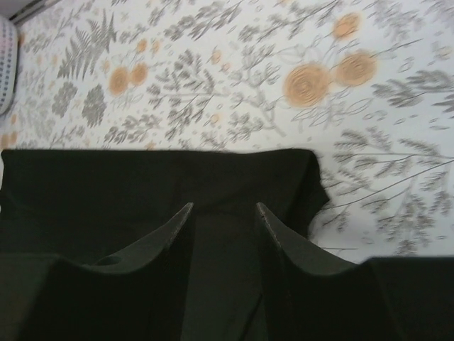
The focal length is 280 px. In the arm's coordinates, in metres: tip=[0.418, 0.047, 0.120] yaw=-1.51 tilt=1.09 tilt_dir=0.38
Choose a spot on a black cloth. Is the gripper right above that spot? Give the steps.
Black cloth: pixel (92, 202)
Spot straight below the gripper: (289, 210)
Offset right in the image ~ -0.280 m
Offset up in the image ~ 0.011 m
Image right, in the arm's axes = (cos(yaw), sin(yaw)) = (cos(-1.51), sin(-1.51)) = (0.061, -0.998)
Image up, in the arm's axes = (-sin(yaw), cos(yaw)) = (0.998, 0.061)
Move = offset right * image right + offset up * image up = -0.280 * (0.061, -0.998) + 0.011 * (0.998, 0.061) = (-0.006, 0.280) m
Goal = tip + move = (0.418, 0.047) + (-0.006, 0.280) = (0.412, 0.327) m
Distance to move = sqrt((-0.006)**2 + 0.280**2) = 0.280 m
Lined up (within 0.02 m)? 0.280 >= 0.02, so no
